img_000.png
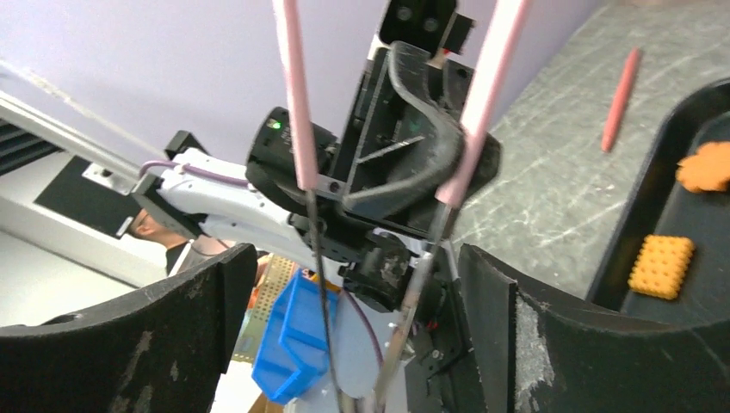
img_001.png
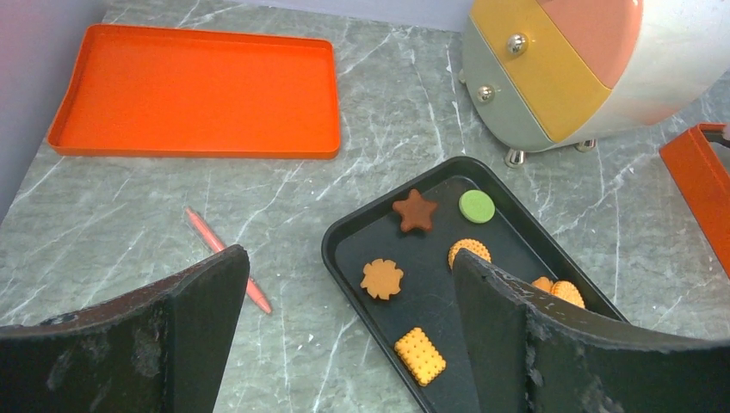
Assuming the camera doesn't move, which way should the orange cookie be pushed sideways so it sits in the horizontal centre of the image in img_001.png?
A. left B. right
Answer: A. left
